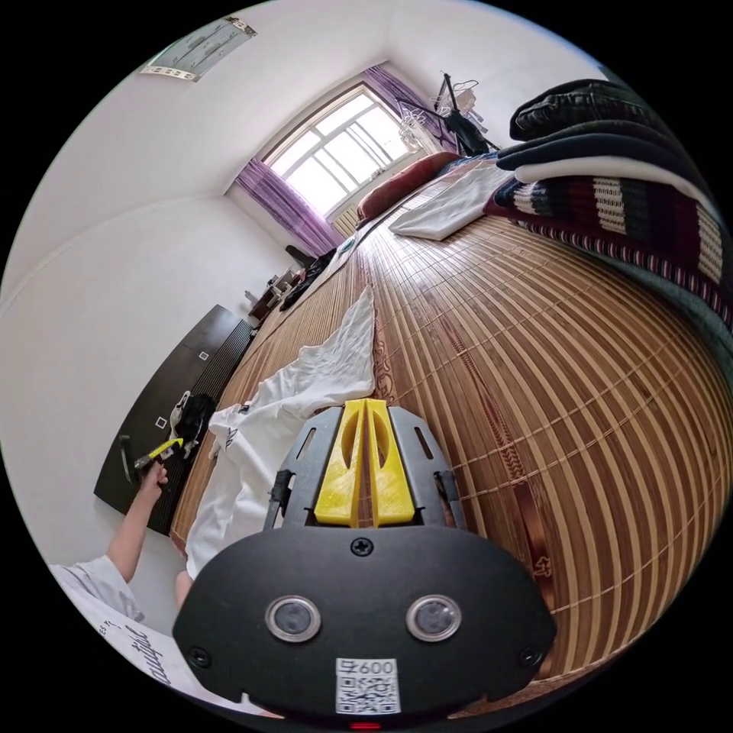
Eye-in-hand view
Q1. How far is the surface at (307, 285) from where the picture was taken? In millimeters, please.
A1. 1382 millimeters

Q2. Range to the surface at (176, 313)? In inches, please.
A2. 68.9 inches

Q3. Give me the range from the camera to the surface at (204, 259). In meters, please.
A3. 2.270 meters

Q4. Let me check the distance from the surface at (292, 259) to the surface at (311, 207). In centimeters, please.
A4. 121.6 centimeters

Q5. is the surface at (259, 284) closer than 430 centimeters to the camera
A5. yep

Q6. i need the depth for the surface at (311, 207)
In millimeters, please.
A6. 3498 millimeters

